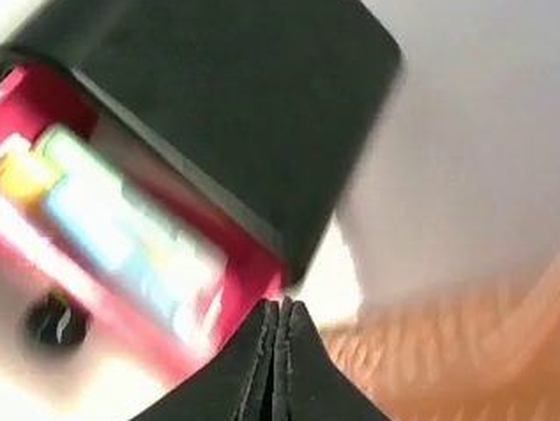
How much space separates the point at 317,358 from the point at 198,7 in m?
0.300

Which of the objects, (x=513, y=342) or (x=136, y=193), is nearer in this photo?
(x=513, y=342)

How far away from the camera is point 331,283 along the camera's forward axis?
2.039ft

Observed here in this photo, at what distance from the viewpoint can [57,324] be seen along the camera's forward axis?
1.028ft

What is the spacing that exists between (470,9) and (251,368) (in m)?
0.486

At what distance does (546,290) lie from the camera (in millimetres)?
346

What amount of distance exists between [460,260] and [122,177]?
1.007 ft

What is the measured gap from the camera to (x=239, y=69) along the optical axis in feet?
1.240

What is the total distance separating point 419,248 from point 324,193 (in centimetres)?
22.4

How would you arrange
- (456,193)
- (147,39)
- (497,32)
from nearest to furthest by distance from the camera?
(147,39), (497,32), (456,193)

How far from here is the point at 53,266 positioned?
0.316 meters

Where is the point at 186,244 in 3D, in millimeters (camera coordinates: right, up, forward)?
(-50, -19, 371)

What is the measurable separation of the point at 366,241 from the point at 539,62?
224mm

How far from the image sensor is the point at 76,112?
35.0 centimetres

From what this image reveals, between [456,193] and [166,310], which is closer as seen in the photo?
[166,310]

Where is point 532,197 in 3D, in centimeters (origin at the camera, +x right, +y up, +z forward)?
(18.6, 1.0, 50.2)

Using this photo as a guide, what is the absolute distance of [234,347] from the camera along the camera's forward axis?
11.4cm

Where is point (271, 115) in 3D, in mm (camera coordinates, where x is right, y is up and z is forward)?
(-5, 51, 382)

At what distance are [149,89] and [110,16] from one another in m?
0.041

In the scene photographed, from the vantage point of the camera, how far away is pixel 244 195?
1.176 feet

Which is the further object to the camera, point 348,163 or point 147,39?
point 348,163

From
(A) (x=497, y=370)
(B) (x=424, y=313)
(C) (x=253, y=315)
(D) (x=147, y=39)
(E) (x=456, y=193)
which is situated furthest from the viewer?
(E) (x=456, y=193)

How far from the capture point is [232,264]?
0.388m
